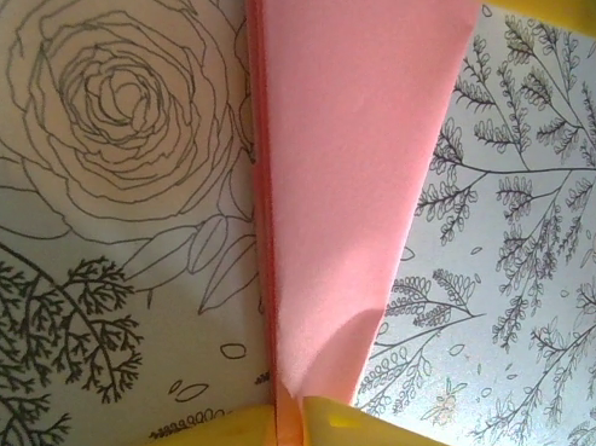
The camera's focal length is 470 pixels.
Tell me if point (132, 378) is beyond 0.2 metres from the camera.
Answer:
no
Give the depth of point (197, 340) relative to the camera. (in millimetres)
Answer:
81
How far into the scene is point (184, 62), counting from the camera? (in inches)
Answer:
3.0
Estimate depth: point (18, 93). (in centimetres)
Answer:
6.2
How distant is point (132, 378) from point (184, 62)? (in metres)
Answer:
0.051
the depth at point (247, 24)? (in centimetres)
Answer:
8.1
